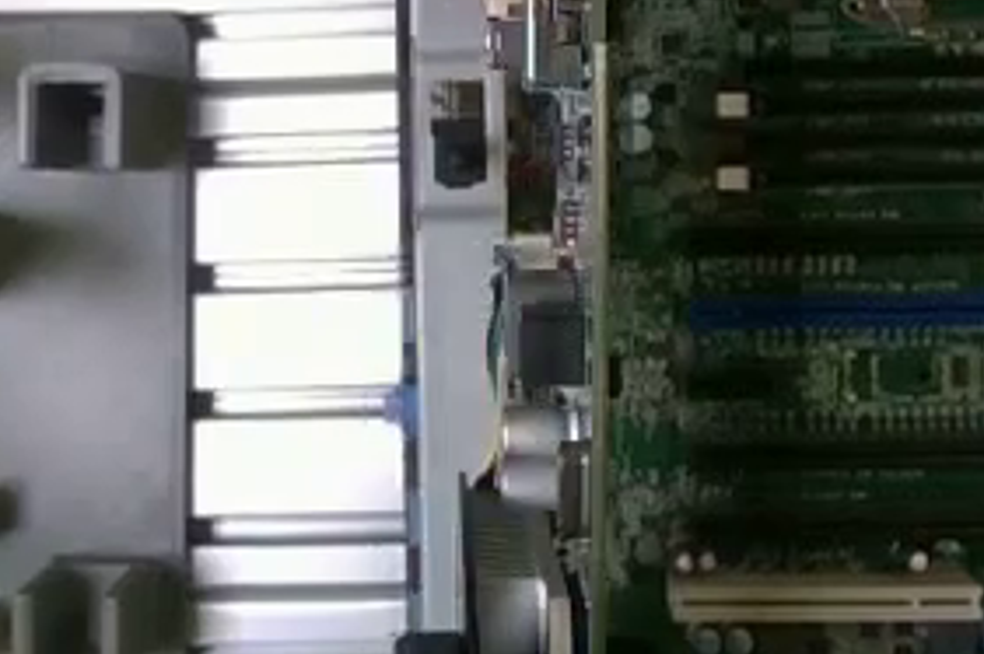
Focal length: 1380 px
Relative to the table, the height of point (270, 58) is 0 mm.
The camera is 422 mm above the table.
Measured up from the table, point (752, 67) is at 22 mm.
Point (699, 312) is 20 mm above the table.
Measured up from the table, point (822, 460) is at 19 mm.
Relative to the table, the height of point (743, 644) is 25 mm.
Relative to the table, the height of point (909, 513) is 17 mm.
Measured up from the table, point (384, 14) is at 0 mm.
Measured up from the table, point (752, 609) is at 26 mm.
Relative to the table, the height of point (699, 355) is 18 mm.
